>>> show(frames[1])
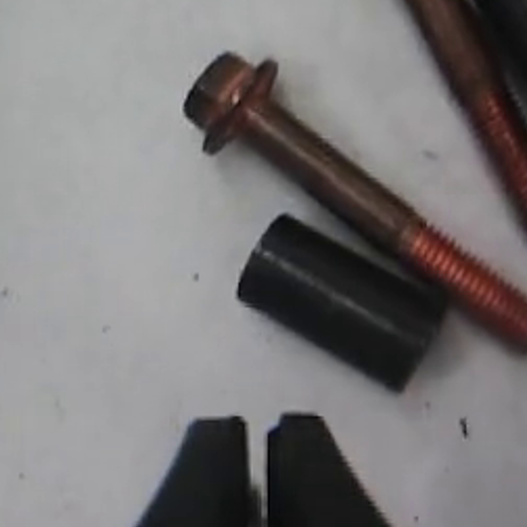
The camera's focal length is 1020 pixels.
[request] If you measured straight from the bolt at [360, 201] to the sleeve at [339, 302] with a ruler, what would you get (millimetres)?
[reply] 18
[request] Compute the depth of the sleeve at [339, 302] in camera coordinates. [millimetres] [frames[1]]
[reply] 172
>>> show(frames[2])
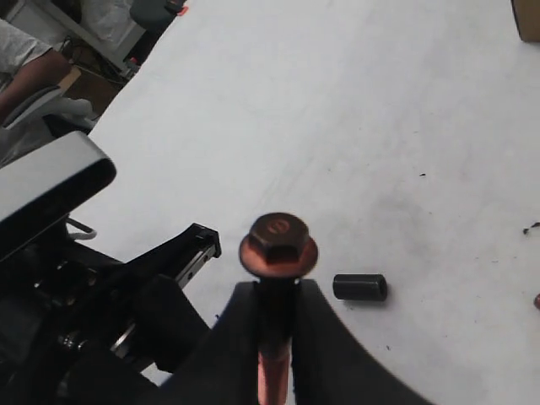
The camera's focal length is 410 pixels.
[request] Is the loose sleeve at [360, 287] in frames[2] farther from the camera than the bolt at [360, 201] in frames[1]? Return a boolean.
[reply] True
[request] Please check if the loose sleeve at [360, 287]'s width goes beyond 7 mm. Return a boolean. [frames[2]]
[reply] True
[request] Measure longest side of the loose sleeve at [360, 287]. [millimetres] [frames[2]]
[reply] 37
